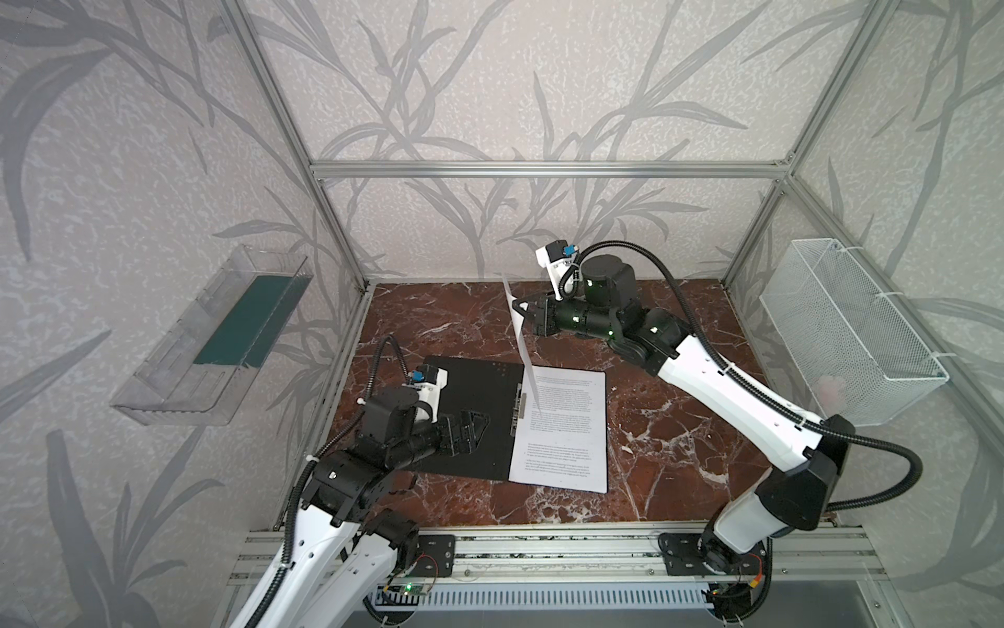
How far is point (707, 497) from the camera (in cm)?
83.5
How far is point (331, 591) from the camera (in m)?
0.547
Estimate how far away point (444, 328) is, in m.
1.124
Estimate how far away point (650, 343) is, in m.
0.495
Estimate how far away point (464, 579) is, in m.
0.735
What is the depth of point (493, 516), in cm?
80.6
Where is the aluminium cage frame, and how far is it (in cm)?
(430, 537), 76.8 cm
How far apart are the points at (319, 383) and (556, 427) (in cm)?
65.2
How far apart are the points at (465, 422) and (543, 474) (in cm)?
32.0
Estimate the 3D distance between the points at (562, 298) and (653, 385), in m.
0.530
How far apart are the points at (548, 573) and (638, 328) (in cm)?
54.4
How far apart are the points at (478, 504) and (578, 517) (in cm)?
21.2
